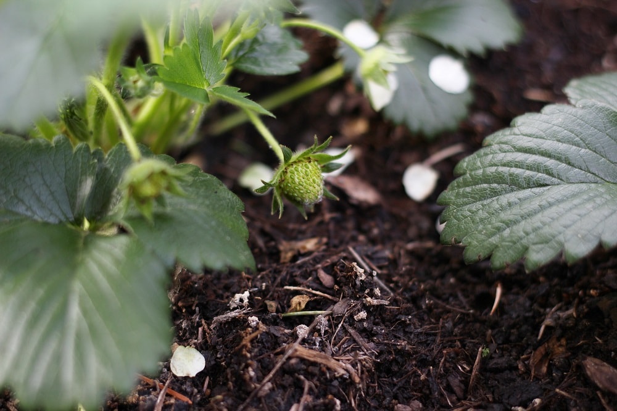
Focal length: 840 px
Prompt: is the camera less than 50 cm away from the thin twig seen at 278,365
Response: Yep.

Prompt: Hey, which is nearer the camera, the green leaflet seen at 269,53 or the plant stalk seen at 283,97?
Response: green leaflet

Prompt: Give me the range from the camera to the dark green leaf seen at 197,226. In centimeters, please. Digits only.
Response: 21.4

